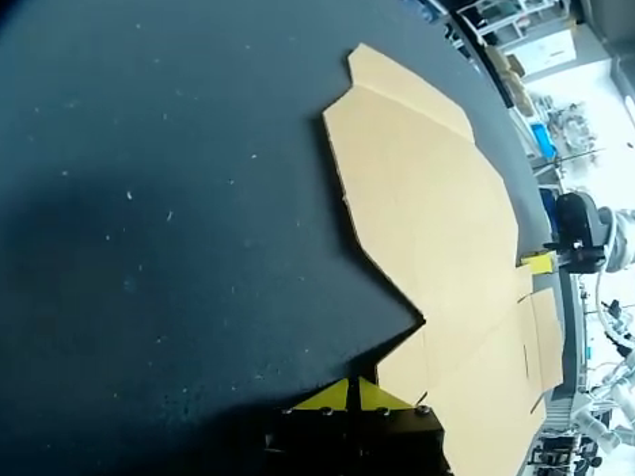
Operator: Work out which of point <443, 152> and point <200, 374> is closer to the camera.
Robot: point <200, 374>
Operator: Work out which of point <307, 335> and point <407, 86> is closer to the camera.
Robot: point <307, 335>
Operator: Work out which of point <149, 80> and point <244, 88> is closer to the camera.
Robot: point <149, 80>
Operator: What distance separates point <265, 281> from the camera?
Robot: 3.6 inches
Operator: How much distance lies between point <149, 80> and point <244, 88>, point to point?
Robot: 1.6 inches
